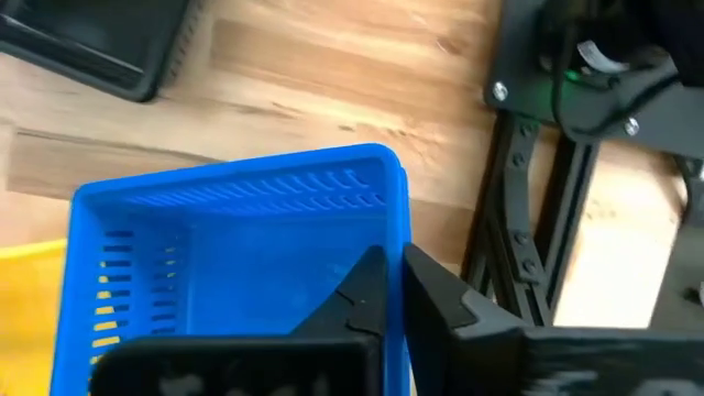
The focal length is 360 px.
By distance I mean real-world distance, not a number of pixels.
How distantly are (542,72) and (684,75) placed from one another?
92 millimetres

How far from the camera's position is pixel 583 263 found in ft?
0.95

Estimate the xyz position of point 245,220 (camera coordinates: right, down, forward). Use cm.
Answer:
(-5.1, 1.0, 16.0)

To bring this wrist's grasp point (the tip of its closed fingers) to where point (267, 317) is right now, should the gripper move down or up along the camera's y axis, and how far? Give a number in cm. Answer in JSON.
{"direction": "down", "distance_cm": 3.3}

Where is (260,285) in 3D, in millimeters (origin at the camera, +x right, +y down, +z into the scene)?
(-43, 38, 154)

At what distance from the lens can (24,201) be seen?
0.22 meters

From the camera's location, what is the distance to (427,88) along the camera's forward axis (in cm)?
24.7

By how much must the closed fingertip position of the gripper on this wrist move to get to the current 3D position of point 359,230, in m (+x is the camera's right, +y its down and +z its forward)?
(-0.011, -0.005, 0.036)

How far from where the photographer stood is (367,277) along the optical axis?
7.9cm

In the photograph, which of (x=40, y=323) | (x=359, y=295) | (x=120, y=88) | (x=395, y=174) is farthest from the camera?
(x=40, y=323)

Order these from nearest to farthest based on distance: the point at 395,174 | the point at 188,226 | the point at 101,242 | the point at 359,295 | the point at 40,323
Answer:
the point at 359,295, the point at 395,174, the point at 101,242, the point at 188,226, the point at 40,323

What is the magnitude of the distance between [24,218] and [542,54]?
13.86 inches

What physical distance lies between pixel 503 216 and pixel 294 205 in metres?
0.15

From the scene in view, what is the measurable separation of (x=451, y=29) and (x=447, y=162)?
0.09m

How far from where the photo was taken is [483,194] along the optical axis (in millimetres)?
267

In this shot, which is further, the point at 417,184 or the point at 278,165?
the point at 417,184

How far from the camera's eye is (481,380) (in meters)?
0.05

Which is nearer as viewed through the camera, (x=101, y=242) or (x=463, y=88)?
(x=101, y=242)

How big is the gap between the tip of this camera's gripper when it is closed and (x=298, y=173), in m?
0.04

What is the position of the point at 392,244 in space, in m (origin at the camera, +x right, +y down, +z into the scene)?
(0.009, 0.013, 0.096)

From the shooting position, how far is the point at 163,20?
0.22 metres

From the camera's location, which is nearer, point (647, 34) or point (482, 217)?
point (647, 34)

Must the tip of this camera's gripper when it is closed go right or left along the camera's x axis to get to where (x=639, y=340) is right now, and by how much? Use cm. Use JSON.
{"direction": "right", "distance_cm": 1.7}

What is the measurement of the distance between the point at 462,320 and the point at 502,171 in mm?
204

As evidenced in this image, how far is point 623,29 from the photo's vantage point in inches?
7.10

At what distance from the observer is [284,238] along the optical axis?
0.15 meters

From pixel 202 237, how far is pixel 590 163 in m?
0.27
